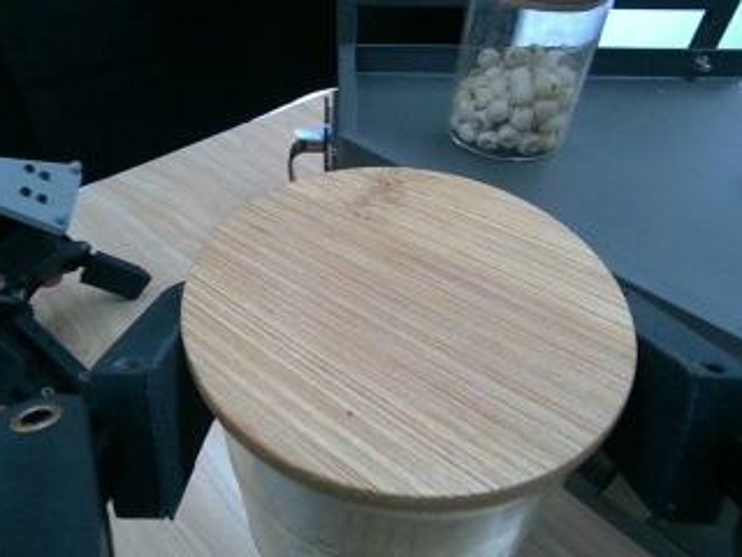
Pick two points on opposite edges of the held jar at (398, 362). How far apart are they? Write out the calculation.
Actual size ≈ 6.0 cm
Opposite edges: (188, 362), (634, 362)
Size in pixels = 634 − 188 = 446 px
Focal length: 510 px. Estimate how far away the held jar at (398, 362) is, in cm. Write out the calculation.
Distance = focal length × actual size / size in pixels = 510 × 6.0 / 446 = 6.9 cm
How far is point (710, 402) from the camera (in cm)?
6.6
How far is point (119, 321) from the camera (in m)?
0.312
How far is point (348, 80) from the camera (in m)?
0.260
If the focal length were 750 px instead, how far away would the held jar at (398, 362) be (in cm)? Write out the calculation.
Distance = focal length × actual size / size in pixels = 750 × 6.0 / 446 = 10.1 cm
